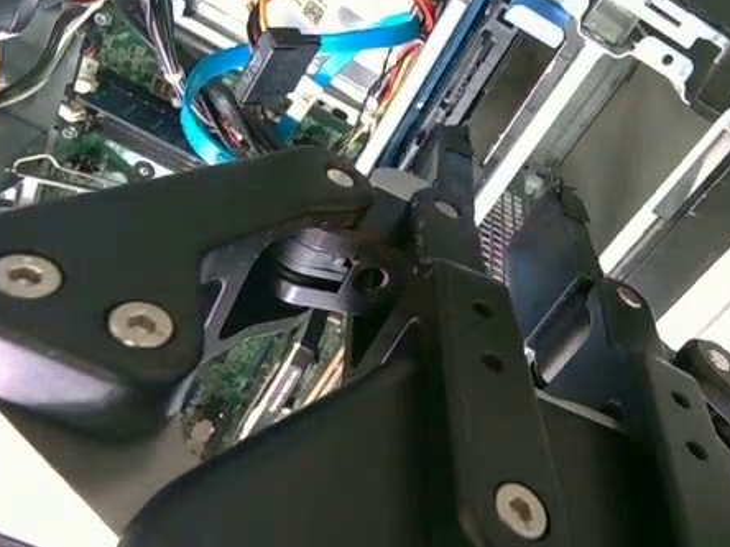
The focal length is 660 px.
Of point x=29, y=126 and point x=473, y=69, point x=473, y=69 is higher.
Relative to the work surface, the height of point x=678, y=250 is 17.5 cm.
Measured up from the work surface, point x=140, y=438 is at 29.5 cm.
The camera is 34.0 cm above the work surface.
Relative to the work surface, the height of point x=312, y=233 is 25.4 cm.
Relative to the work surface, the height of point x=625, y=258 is 16.9 cm.
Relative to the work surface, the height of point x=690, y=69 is 16.1 cm.
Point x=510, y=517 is 30.0 cm above the work surface.
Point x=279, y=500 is 30.1 cm above the work surface.
